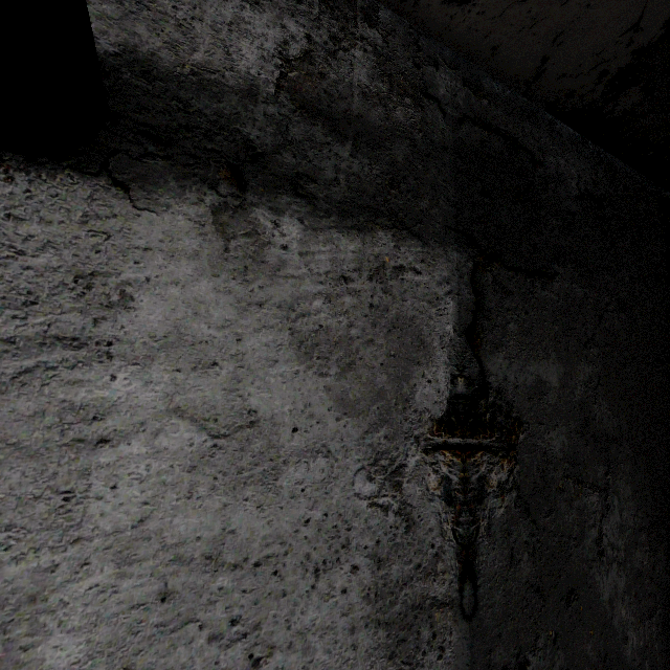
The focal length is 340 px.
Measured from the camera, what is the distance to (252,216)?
1679 millimetres

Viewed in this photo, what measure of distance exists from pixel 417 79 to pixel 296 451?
270 centimetres

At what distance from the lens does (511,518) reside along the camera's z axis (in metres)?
2.02

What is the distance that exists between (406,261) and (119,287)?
1514 millimetres

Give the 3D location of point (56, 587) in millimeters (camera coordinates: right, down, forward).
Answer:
(-926, 839, 1111)

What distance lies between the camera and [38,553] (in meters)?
1.11

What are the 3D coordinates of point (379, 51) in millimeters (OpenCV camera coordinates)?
(310, -1975, 2336)

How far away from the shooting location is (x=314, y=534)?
1.50 m

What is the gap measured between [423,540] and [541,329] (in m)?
1.74

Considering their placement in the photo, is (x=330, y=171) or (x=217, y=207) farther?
(x=330, y=171)

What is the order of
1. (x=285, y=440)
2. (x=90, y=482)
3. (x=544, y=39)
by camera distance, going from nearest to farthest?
1. (x=90, y=482)
2. (x=285, y=440)
3. (x=544, y=39)

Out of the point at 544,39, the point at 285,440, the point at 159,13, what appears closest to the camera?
the point at 285,440

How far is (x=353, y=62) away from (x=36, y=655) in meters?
3.21

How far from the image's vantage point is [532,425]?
226cm

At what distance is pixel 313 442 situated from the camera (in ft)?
5.20

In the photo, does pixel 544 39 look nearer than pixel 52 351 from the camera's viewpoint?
No

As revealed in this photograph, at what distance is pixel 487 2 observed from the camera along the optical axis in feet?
7.89

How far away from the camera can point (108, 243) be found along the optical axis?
1.38m

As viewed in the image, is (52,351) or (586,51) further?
(586,51)

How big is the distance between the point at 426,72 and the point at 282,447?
2833mm

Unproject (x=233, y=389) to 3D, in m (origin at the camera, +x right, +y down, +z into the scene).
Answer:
(-0.45, 0.24, 1.48)

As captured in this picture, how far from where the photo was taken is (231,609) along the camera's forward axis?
1312 mm

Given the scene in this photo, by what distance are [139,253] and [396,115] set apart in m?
1.90
